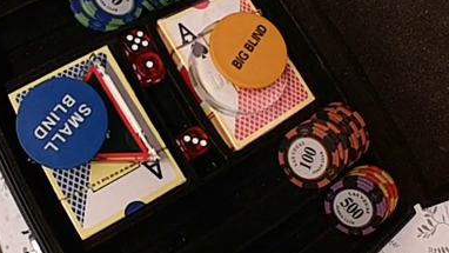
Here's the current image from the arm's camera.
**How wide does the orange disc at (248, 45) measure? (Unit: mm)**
47 mm

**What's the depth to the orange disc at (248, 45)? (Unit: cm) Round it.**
23 cm

